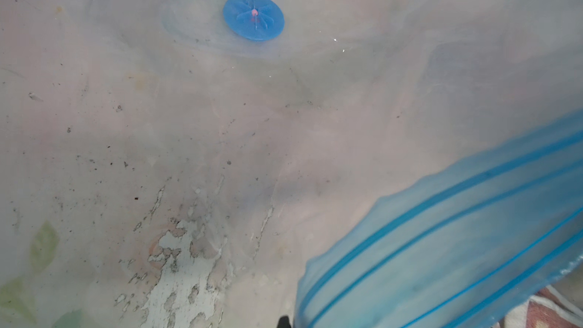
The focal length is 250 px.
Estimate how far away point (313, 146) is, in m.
0.214
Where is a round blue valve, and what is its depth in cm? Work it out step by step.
Location: (253, 16)
Edge pixels: (225, 3), (281, 31)
Apparent size = sqrt((281 - 225)**2 + (31 - 3)**2) = 63 px
Actual size ~ 5.4 cm
Depth = focal length * actual size / apparent size = 250 * 5.4 / 63 = 21.4 cm
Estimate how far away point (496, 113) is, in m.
0.260
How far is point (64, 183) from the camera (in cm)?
17.4
